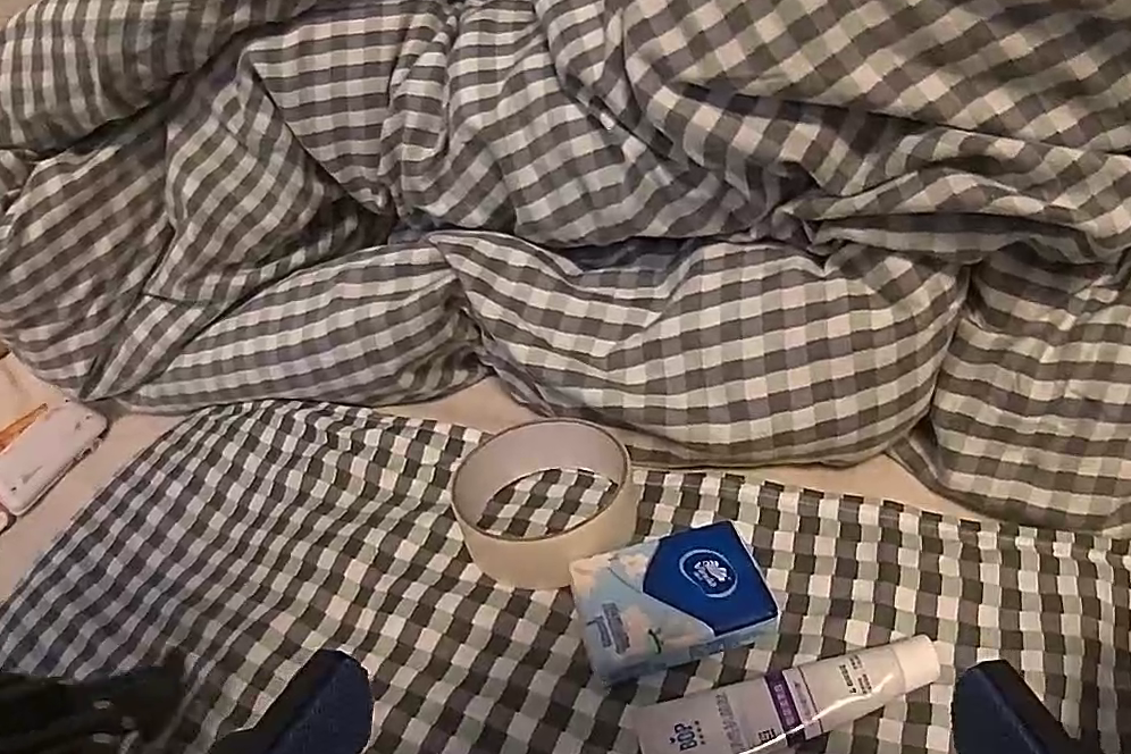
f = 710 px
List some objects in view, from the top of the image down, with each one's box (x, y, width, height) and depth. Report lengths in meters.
- beige tape roll: [451, 419, 187, 170]; 0.337 m
- blue tissue pack: [571, 521, 208, 164]; 0.265 m

